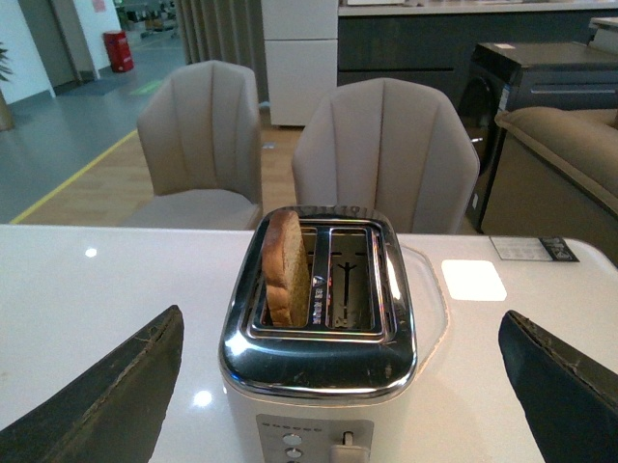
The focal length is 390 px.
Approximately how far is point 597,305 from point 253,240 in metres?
0.542

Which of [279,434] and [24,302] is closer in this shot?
[279,434]

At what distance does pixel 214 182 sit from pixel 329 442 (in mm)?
1365

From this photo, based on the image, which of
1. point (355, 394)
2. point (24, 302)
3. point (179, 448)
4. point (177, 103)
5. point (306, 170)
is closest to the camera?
point (355, 394)

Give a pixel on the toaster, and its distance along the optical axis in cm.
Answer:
(319, 328), 29.8 cm

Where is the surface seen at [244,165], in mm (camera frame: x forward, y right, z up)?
(1423, -237, 262)

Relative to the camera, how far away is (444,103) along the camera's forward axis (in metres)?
1.033

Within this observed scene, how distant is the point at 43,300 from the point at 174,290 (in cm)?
20.9

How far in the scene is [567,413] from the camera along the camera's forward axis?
0.077m

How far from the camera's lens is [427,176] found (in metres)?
1.080

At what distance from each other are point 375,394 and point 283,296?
111 millimetres

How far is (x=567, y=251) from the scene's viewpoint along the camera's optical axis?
2.262ft

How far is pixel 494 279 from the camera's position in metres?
0.636

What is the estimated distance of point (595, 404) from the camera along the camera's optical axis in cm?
7.0

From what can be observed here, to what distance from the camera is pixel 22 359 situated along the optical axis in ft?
1.698

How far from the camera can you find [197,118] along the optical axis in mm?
1399

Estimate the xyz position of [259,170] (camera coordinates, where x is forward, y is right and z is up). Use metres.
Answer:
(1.431, -0.185, 0.245)

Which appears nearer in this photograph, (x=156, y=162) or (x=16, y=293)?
(x=16, y=293)
